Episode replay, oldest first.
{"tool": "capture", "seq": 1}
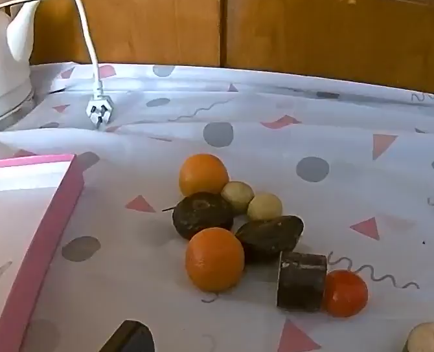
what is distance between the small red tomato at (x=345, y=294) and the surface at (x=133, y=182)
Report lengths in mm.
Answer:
206
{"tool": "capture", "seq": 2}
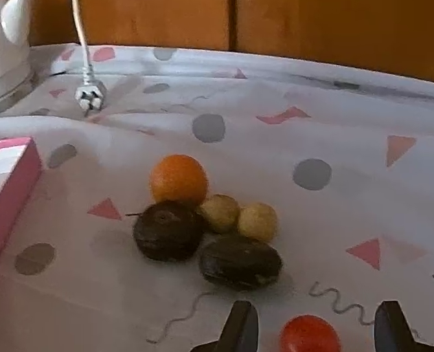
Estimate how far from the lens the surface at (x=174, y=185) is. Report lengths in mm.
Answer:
260
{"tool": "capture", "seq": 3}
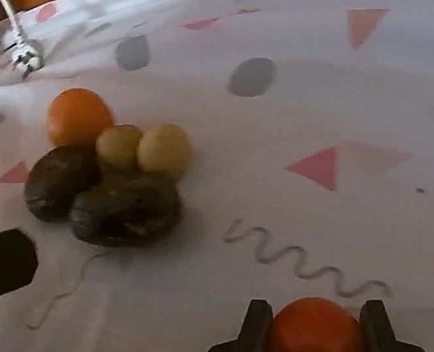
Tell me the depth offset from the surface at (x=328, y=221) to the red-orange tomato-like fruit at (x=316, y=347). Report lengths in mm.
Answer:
-56
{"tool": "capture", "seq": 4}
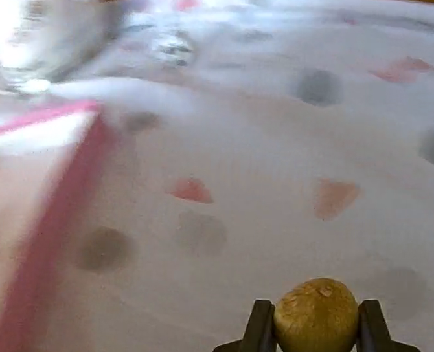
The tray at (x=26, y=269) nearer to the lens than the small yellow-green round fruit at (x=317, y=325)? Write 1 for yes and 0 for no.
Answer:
0
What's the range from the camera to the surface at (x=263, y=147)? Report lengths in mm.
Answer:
247
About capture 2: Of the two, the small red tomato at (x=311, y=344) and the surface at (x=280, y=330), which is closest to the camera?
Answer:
small red tomato at (x=311, y=344)
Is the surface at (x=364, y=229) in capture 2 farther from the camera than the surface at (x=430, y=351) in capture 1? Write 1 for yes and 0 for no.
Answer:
1
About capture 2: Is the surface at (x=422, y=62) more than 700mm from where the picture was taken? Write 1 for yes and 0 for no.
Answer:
0
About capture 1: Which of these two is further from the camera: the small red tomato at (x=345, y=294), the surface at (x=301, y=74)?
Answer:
surface at (x=301, y=74)
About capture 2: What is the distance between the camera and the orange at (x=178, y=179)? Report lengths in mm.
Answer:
260
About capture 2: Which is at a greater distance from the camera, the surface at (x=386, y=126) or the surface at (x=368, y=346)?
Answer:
surface at (x=386, y=126)
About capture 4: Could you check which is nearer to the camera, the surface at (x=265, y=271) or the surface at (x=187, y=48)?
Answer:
surface at (x=265, y=271)
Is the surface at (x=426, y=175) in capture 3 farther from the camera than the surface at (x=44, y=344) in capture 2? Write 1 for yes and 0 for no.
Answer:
0
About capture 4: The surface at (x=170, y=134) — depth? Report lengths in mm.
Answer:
279
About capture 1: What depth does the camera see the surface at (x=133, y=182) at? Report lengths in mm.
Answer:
345
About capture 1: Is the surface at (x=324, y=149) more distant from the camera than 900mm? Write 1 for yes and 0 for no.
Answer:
0
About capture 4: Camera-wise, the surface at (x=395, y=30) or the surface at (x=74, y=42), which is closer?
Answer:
surface at (x=395, y=30)
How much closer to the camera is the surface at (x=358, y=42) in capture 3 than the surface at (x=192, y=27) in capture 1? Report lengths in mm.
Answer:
294
